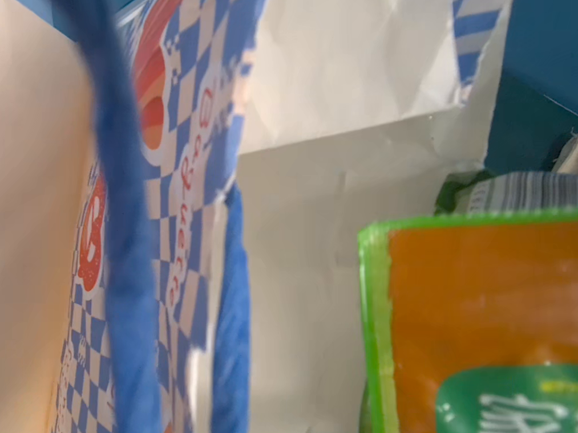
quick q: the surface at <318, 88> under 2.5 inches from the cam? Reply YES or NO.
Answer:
NO
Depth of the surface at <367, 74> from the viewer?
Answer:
3 inches
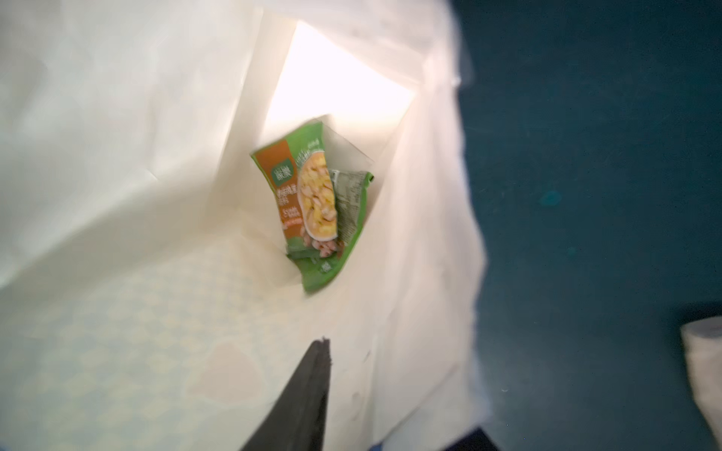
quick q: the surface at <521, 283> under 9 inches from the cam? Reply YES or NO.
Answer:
NO
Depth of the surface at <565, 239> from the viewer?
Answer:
10 inches
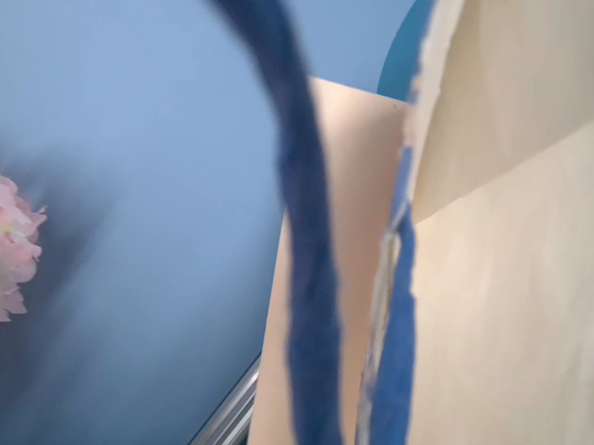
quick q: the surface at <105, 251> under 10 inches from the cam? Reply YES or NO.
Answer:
NO
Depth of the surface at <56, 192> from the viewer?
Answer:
14 inches
